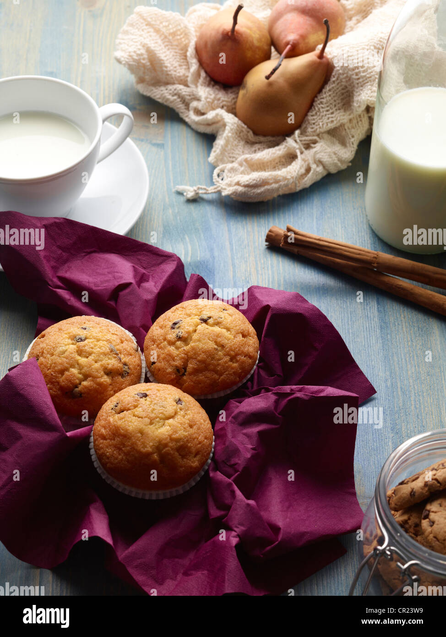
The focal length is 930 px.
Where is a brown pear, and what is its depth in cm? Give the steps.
Pixel: (282, 91)
Edge pixels: (243, 122), (329, 35)
Size in pixels = sqrt((329 - 243)^2 + (122 - 35)^2) = 122 px
True size: about 8.7 cm
Depth = focal length * true size / size in pixels = 930 * 8.7 / 122 = 66.3 cm
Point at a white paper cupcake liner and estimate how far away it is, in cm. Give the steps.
Pixel: (143, 491)
Edge pixels: (97, 471), (195, 483)
Size in pixels = sqrt((195 - 97)^2 + (483 - 471)^2) = 99 px
True size: about 5.5 cm
Depth = focal length * true size / size in pixels = 930 * 5.5 / 99 = 51.7 cm
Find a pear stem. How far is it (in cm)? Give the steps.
Pixel: (325, 41)
Edge pixels: (320, 59), (326, 19)
Size in pixels = sqrt((326 - 320)^2 + (59 - 19)^2) = 40 px
True size: about 2.9 cm
Depth = focal length * true size / size in pixels = 930 * 2.9 / 40 = 67.4 cm
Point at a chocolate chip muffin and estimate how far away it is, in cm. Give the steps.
Pixel: (153, 437)
Edge pixels: (93, 434), (211, 440)
Size in pixels = sqrt((211 - 93)^2 + (440 - 434)^2) = 118 px
True size: about 6.5 cm
Depth = focal length * true size / size in pixels = 930 * 6.5 / 118 = 51.2 cm
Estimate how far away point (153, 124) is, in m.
0.709
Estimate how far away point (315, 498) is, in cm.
51.5
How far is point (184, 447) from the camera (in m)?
0.503
